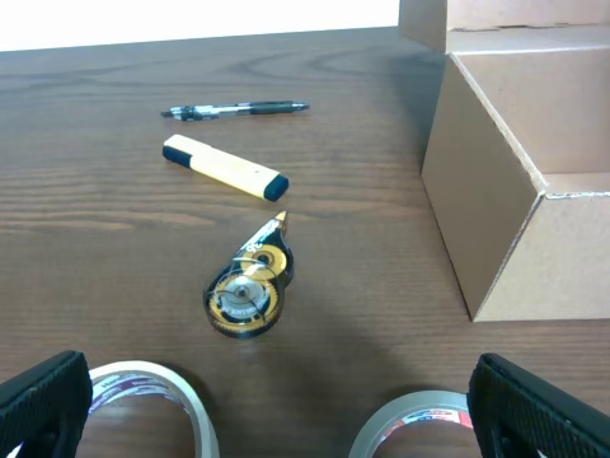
Operator: Can you tell me whether the spot at (416, 325) or the spot at (128, 222) is closer to the camera?
Robot: The spot at (416, 325)
Operator: Please report the distance between the lens and the spot at (107, 74). [m] A rough figure will do.
Robot: Approximately 0.47 m
Operator: Can you estimate how far the spot at (515, 263) is from the spot at (416, 325) (m)? A rough figure will do.
Robot: Approximately 0.07 m
Operator: How far does the camera sit from the spot at (515, 263) (m)? A rough figure will do.
Robot: Approximately 0.20 m
Operator: distance camera the spot at (345, 395)
[m] A rough figure will do.
Robot: Approximately 0.21 m
